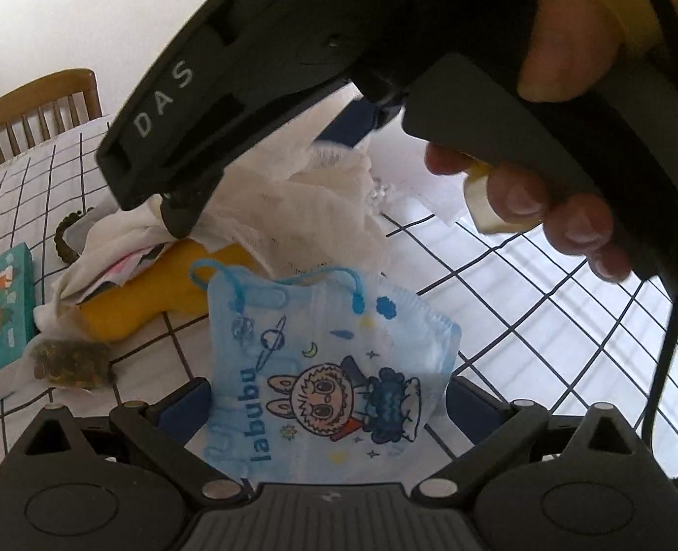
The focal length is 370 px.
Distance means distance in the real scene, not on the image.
d(the point at column 611, row 493, the point at column 573, row 546): 1.7 centimeters
the point at column 140, row 177 camera distance: 8.6 centimeters
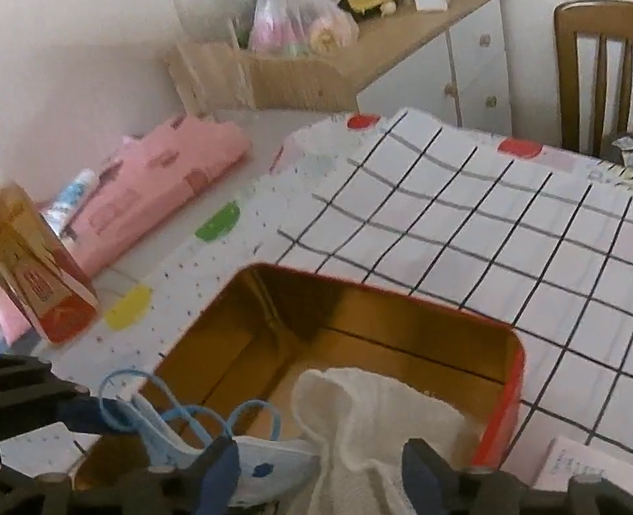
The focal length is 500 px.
d(the point at column 188, row 187, the point at column 515, row 133): 90.1 centimeters
the point at column 16, row 504 camera distance: 7.0 centimeters
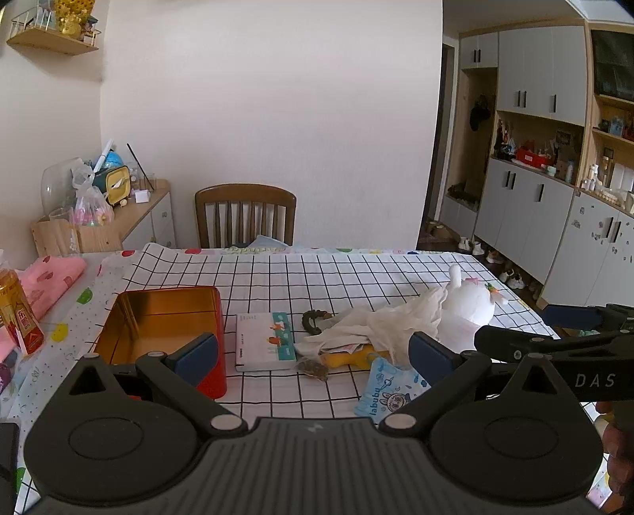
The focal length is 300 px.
d(the point at column 299, row 254, the point at column 499, row 107): 254.0 centimeters
the point at column 205, row 246 camera distance: 132.3 centimeters
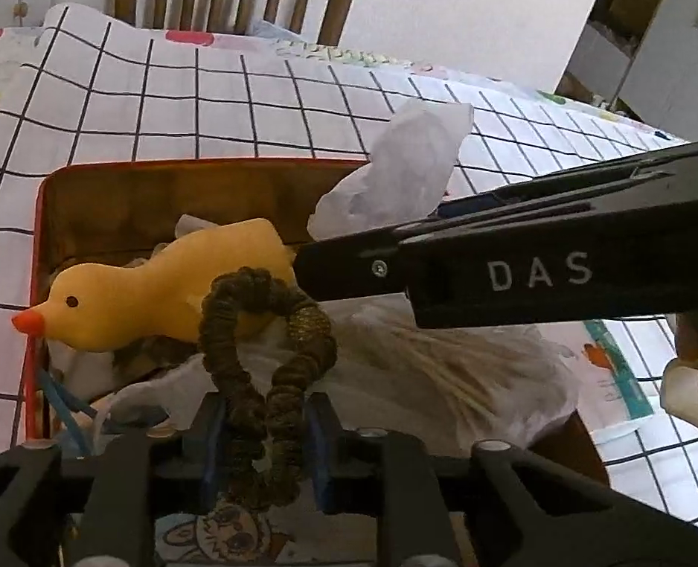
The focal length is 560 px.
d(the point at column 179, row 507, the point at column 596, row 245): 8.6 centimeters
the point at column 254, row 427 camera distance: 13.4 centimeters
